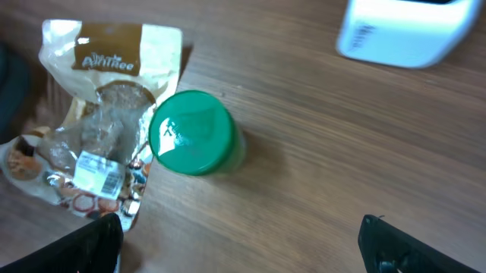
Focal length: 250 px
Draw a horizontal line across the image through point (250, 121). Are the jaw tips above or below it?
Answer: Below
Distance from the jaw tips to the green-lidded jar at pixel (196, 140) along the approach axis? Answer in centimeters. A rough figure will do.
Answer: Roughly 9 cm
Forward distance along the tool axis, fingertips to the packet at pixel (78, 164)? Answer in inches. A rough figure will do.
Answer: Roughly 6 in
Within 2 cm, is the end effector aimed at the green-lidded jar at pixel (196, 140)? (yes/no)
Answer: No
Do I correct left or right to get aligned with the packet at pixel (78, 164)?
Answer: Left
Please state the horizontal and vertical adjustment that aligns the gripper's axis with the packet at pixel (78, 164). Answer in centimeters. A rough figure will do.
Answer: Left: 17 cm, then down: 6 cm
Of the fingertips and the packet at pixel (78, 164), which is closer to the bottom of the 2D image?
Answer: The fingertips
